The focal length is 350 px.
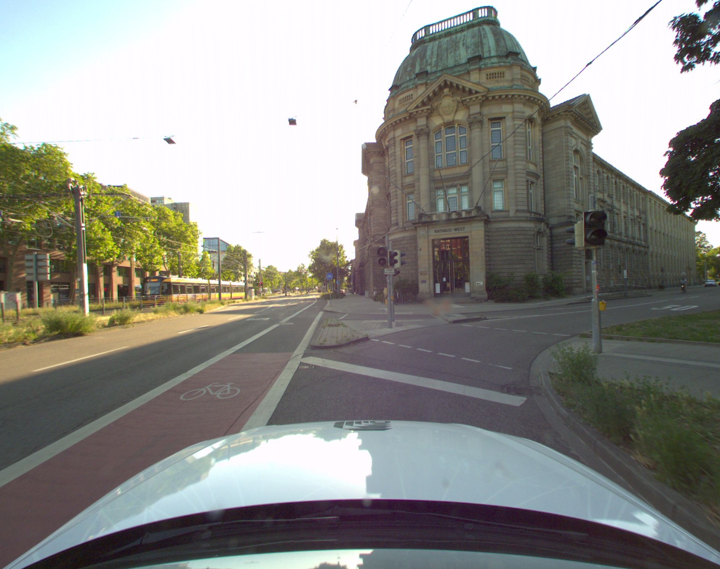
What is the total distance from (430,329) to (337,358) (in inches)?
220

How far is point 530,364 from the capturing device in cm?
691

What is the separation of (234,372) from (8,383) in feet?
12.2

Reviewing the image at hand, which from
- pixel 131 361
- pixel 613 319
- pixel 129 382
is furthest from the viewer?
pixel 613 319

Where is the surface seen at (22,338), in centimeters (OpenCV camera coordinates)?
(-962, 153, 976)

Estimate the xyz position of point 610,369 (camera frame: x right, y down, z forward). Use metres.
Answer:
(4.42, 1.49, 6.14)

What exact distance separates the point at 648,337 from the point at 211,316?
2080 centimetres

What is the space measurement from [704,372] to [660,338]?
3.49 m

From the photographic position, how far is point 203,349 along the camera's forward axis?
30.2 feet

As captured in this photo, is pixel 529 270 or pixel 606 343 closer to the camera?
pixel 606 343

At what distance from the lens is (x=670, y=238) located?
217 ft

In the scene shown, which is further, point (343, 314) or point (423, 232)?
point (423, 232)

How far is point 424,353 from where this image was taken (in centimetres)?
816

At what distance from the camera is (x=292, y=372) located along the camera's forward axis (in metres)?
6.38

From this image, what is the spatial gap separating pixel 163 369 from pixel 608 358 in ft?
29.5

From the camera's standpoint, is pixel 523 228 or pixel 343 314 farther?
pixel 523 228

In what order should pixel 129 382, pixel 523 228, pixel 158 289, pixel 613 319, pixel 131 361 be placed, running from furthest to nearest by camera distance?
pixel 158 289
pixel 523 228
pixel 613 319
pixel 131 361
pixel 129 382

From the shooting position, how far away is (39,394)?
523 cm

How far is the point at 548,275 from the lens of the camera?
31056 millimetres

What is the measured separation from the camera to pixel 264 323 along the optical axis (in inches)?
636

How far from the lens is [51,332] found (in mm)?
11060

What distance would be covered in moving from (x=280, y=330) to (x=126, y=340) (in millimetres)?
4978

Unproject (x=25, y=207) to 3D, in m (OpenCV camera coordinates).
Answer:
(-33.39, -7.55, 34.43)
